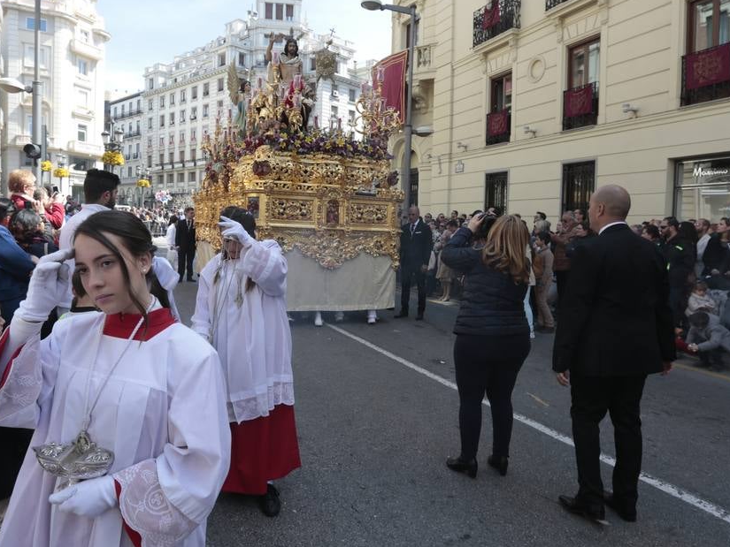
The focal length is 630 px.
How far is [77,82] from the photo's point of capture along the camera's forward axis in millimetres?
53246

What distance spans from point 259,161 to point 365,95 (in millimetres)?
2324

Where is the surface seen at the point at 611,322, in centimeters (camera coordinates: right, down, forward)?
(146, 29, 380)

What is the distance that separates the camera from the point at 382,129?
10907mm

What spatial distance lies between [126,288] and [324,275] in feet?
28.3

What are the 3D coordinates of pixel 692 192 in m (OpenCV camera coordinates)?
(6.48, -1.63, 12.76)

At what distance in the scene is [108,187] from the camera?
169 inches

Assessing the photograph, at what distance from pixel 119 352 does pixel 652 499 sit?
3.62 metres

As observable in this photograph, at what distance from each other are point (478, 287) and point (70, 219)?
281cm

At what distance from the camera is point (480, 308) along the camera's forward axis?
429cm

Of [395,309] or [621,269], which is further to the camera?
[395,309]

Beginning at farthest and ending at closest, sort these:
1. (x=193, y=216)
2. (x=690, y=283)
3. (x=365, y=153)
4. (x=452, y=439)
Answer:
(x=193, y=216), (x=365, y=153), (x=690, y=283), (x=452, y=439)

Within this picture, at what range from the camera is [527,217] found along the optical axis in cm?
1680

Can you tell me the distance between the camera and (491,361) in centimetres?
425

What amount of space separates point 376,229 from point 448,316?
6.91 feet

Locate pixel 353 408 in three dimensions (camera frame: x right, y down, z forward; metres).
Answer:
(-0.11, 1.24, 5.76)

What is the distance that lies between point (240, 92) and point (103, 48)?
53392mm

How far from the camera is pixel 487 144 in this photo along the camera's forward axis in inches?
727

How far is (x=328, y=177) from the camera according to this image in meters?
10.3

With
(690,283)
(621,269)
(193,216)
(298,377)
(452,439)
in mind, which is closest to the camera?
(621,269)

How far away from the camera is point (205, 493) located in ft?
5.34

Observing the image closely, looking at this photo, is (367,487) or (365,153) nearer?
(367,487)

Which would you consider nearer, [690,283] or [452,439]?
[452,439]
